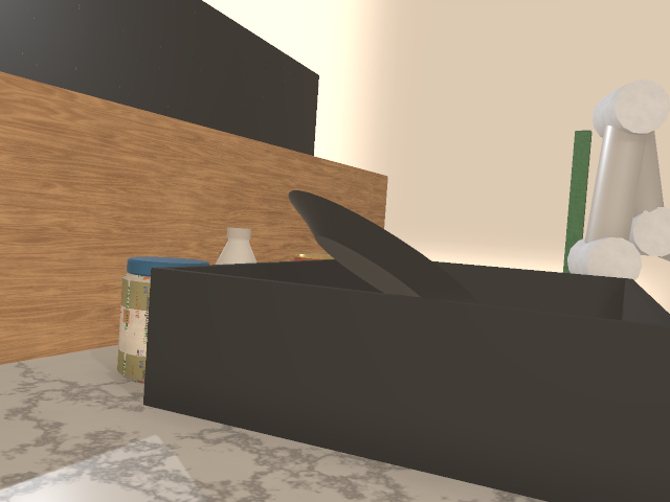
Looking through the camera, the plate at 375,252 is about 20 inches away.
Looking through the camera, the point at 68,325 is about 35 inches away.
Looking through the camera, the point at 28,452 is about 16 inches away.
